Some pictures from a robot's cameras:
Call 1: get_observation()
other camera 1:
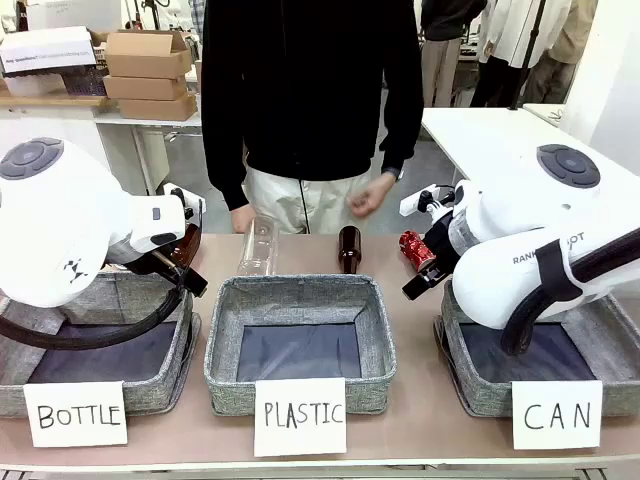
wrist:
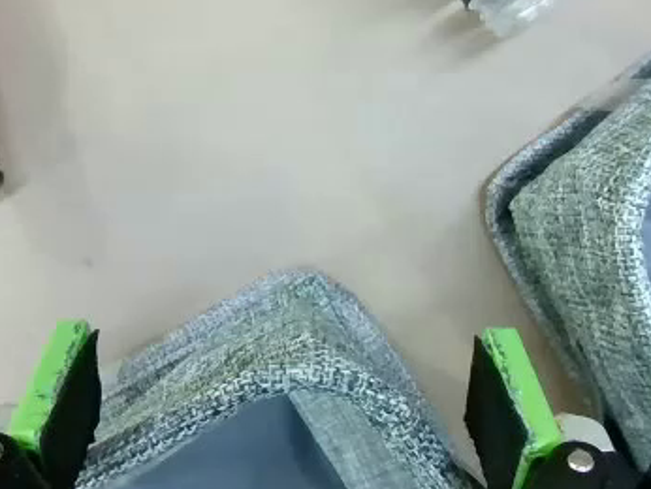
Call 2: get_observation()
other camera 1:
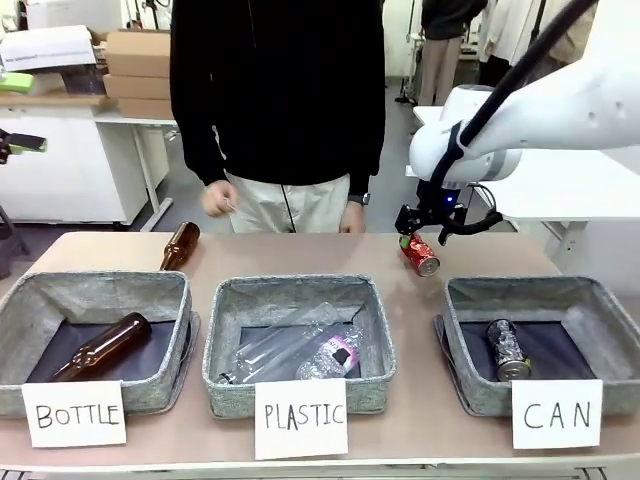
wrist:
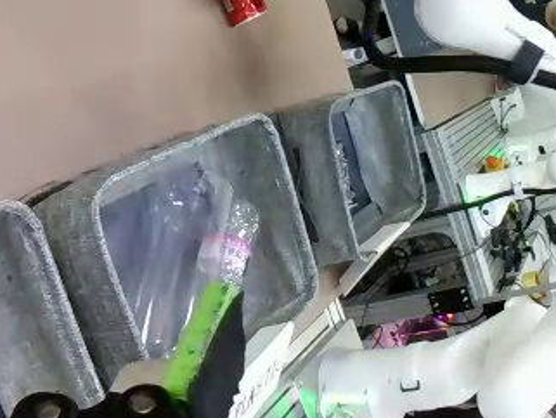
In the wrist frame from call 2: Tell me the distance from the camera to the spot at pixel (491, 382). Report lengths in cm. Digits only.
87.9
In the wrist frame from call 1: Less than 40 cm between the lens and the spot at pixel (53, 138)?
yes
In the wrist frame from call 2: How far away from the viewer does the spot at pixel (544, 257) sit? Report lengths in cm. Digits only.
240.1
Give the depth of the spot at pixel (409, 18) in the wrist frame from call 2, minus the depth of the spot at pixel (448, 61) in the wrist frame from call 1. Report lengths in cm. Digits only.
156.8
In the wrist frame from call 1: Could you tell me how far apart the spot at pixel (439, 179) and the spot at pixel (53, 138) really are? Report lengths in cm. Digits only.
14.7
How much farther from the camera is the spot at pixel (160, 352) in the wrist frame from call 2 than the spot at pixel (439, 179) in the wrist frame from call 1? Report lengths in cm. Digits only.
36.6
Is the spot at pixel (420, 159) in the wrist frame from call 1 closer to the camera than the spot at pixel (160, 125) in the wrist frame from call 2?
yes
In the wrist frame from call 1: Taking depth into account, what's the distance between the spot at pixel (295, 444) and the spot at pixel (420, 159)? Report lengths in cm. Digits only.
11.1
